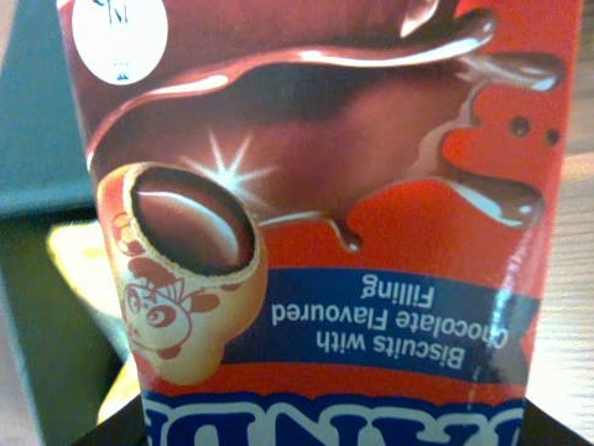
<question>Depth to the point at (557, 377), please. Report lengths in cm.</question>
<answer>The camera is 20.7 centimetres from the point at (557, 377).</answer>
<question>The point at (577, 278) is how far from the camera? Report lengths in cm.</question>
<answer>19.5 centimetres from the camera.</answer>
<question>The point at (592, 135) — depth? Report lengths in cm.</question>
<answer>Close to 18.2 centimetres.</answer>
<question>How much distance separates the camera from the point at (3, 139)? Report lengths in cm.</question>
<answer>The point at (3, 139) sits about 20.5 centimetres away.</answer>
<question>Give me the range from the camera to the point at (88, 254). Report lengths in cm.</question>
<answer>That's 23.5 centimetres.</answer>
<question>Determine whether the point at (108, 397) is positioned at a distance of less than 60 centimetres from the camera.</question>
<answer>Yes</answer>
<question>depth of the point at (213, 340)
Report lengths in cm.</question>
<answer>It's about 5.9 centimetres away.</answer>
